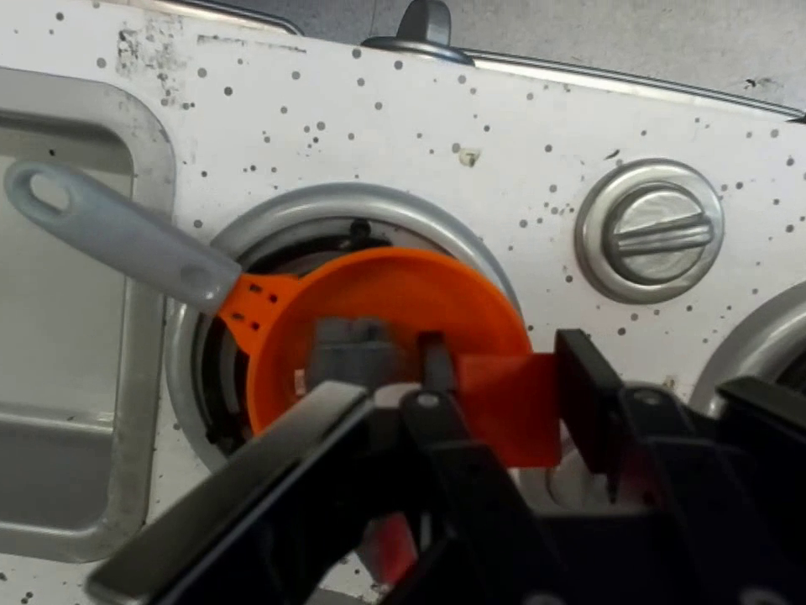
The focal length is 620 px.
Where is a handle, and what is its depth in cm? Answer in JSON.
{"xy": [105, 225], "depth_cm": 17.2}
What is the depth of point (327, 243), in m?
0.217
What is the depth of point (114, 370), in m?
0.301
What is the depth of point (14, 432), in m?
0.298
